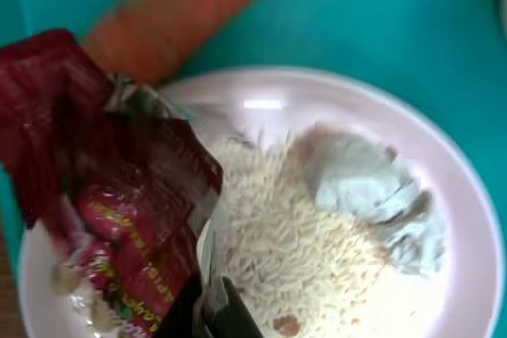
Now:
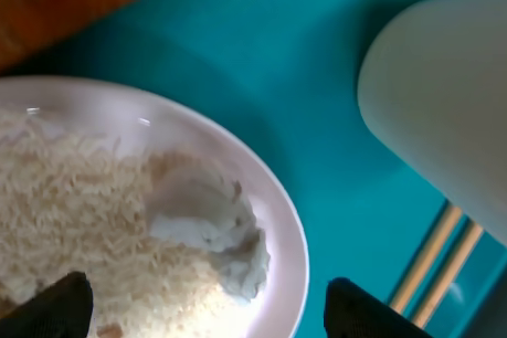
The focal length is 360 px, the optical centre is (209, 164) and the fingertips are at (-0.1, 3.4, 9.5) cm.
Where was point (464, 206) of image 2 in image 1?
out of view
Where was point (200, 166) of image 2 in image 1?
[345, 136]
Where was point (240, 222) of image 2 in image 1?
[404, 184]
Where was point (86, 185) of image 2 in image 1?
[240, 177]
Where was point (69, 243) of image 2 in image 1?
[235, 235]
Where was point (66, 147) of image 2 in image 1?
[218, 146]
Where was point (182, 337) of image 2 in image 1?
[359, 334]
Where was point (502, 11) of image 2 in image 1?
out of view
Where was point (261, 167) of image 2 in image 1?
[410, 119]
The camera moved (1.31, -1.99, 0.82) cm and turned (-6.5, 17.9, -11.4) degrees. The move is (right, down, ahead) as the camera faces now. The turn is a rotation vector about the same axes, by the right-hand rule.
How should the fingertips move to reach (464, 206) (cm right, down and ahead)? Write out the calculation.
Match in image 1: out of view, so can't triangulate
Depth ≈ 9.1 cm
Right of the camera = (x - centre x) * depth / focal length = (464 - 209) * 9.1 / 360 = 6.4 cm
Down from the camera = (y - centre y) * depth / focal length = (206 - 164) * 9.1 / 360 = 1.1 cm
From the fingertips = (right, down, depth) - fingertips = (6.4, 1.1, 9.1) - (-0.1, 3.4, 9.5) = (6.5, -2.3, -0.4) cm
Between the fingers? no
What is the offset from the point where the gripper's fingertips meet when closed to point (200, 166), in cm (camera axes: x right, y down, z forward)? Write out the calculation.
Match in image 1: (345, 136)
Lens distortion: small
With the camera's turn undone = (345, 136) rotated by (6.5, -17.9, 11.4) degrees = (235, 113)
Parallax in y = 113 - 166 = -53 px
Pixels from centre = 113 - 164 = -51 px
Depth = (focal length * move down - pixels from centre * move ahead) / parallax = (360 * (-1.99) - (-51) * 0.82) / (-53) = (-716.4 - (-41.82)) / (-53) = -674.58 / (-53) = 12.7 cm
Right of the camera = (x - centre x) * depth / focal length = (200 - 209) * 12.7 / 360 = -0.3 cm
Down from the camera = (y - centre y) * depth / focal length = (166 - 164) * 12.7 / 360 = 0.1 cm
From the fingertips = (right, down, depth) - fingertips = (-0.3, 0.1, 12.7) - (-0.1, 3.4, 9.5) = (-0.2, -3.3, 3.2) cm
Between the fingers? no
